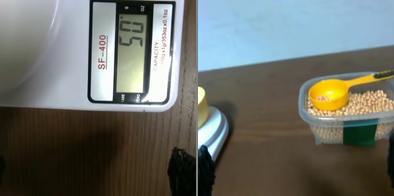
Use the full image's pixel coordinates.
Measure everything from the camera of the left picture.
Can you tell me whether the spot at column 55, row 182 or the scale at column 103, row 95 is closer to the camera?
scale at column 103, row 95
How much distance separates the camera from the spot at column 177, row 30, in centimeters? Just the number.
12.0
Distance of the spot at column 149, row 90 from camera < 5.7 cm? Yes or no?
no
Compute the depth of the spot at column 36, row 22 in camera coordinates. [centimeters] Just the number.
10.5
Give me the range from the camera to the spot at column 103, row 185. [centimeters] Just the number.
15.0
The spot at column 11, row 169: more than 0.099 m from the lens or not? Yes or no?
yes
